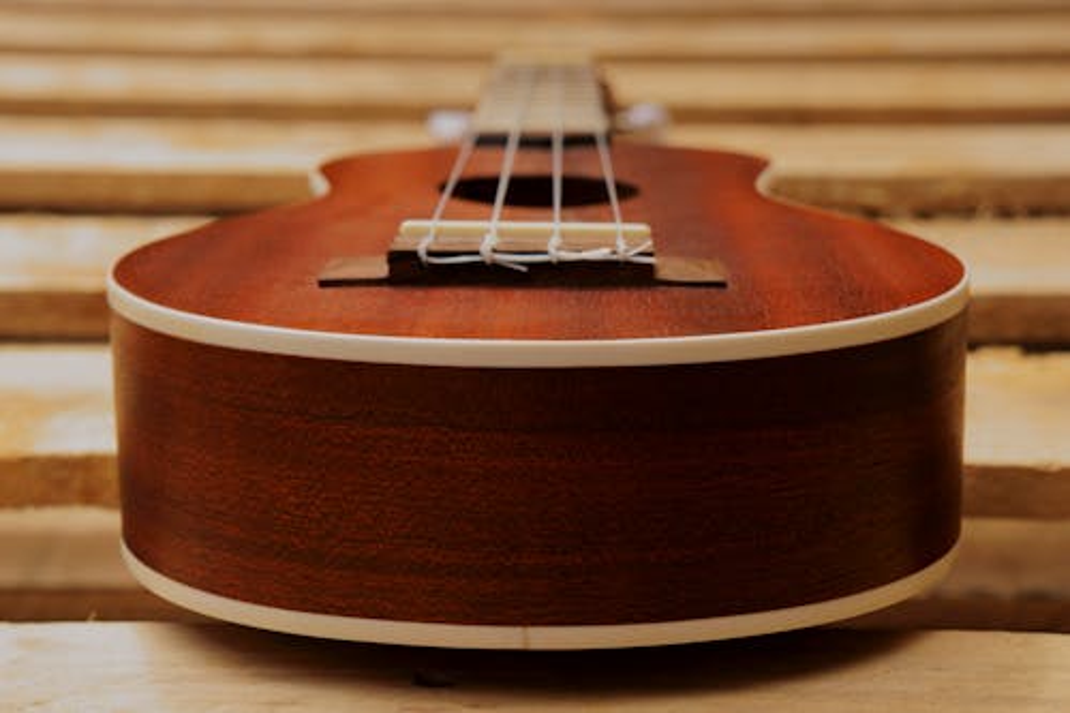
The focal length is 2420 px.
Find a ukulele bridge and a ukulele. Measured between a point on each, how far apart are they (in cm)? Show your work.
Ukulele bridge: at (521, 255), depth ≈ 54.7 cm
Ukulele: at (540, 392), depth ≈ 49.3 cm
Gap in the image plane ≈ 3.0 cm
Depth gap = 54.7 - 49.3 = 5.4 cm
Total distance = √(gap in the image plane² + depth gap²) = √(3.0² + 5.4²) = 6.2 cm
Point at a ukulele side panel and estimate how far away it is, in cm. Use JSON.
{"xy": [538, 482], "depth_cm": 49.6}
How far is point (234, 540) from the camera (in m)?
0.516
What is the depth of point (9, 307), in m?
0.737
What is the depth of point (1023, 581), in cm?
65.2
